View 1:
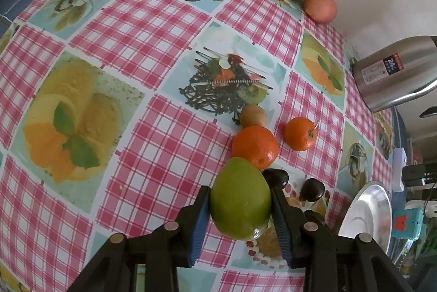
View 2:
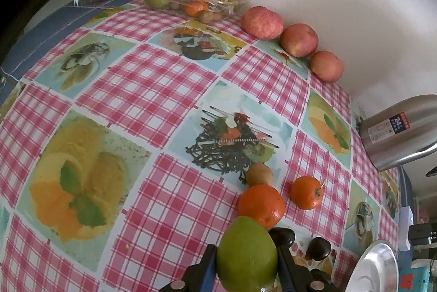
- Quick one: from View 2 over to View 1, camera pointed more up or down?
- Down
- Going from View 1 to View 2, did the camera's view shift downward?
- No
